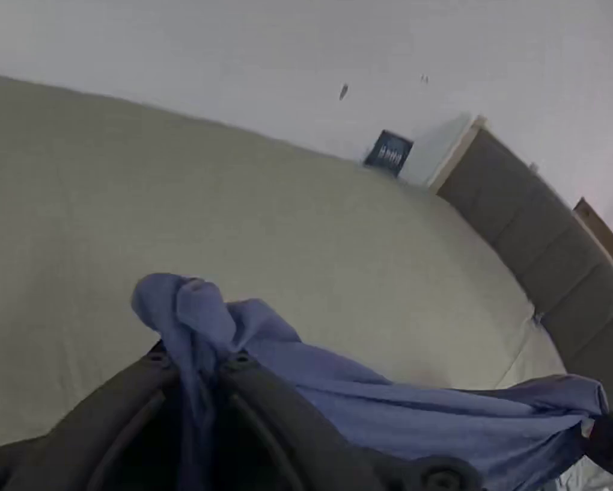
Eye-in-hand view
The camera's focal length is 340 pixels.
depth of the spot at column 323, row 339: 475 millimetres
farther object (the spot at column 355, row 84 | the spot at column 80, row 185): The spot at column 355, row 84
the spot at column 76, row 156 depth estimate: 449 millimetres
the spot at column 121, row 409 z-depth: 69 millimetres
depth reading for the spot at column 418, row 222: 977 millimetres
